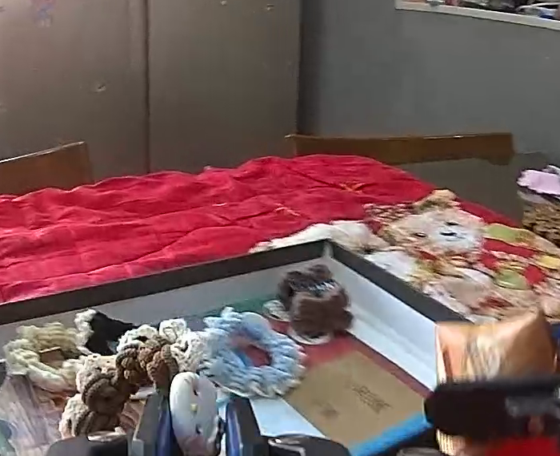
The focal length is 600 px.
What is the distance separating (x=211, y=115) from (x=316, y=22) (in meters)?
0.437

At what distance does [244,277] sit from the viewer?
443 mm

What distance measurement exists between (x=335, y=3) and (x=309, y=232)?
1234mm

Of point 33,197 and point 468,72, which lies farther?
point 468,72

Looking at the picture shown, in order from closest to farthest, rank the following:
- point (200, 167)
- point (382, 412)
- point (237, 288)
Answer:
point (382, 412) → point (237, 288) → point (200, 167)

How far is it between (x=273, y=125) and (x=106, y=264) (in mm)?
1286

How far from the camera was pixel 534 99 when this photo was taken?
1.140m

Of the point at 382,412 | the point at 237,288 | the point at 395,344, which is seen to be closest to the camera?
the point at 382,412

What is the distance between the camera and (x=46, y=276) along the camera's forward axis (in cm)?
47.1

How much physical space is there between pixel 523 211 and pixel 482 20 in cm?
66.1

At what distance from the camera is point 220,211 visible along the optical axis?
629mm

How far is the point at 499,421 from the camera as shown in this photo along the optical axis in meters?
0.158

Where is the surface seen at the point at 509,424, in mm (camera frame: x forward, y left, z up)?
(155, -67, -54)

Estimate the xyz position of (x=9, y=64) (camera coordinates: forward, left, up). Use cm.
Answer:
(129.4, 64.0, 40.5)

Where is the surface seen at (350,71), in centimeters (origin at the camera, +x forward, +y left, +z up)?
(162.6, -20.4, 43.6)

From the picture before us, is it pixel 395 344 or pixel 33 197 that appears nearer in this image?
pixel 395 344

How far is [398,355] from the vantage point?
0.388m

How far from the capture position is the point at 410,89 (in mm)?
1457

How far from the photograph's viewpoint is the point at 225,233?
572mm

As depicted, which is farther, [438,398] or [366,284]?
[366,284]

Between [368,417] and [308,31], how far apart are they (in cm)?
158.4

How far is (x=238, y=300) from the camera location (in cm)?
43.7
